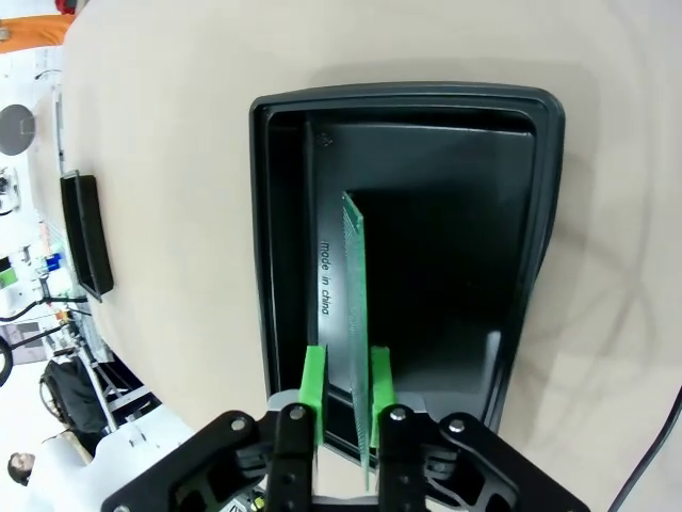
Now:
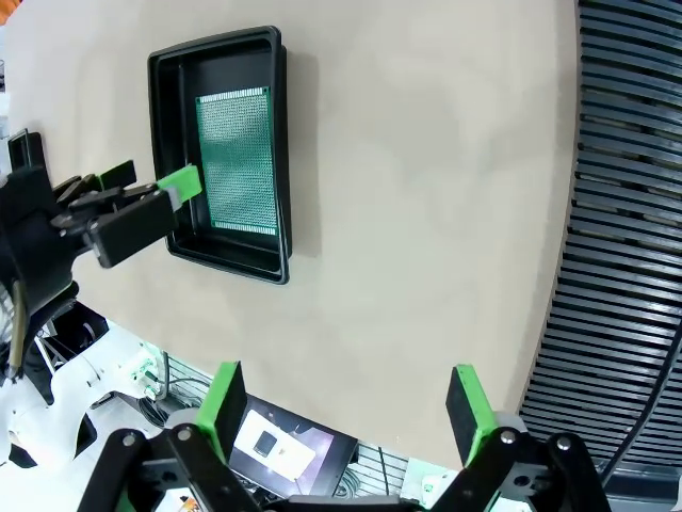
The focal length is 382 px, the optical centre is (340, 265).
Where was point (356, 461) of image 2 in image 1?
out of view
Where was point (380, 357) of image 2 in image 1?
out of view
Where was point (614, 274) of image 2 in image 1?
out of view
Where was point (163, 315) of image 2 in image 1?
hidden
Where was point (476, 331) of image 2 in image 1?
out of view
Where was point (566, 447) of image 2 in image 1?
on the gripper
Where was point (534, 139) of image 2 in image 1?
out of view
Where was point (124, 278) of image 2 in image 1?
[195, 384]
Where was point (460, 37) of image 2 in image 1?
out of view
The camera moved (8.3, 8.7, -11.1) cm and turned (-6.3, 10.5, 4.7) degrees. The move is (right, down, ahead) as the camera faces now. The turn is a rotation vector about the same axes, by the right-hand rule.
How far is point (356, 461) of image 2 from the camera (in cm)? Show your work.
Same point in image 1: out of view, so can't triangulate
Depth by eye ≈ 62.6 cm
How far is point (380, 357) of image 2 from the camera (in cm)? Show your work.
Same point in image 1: out of view, so can't triangulate
Depth by eye ≈ 31.7 cm
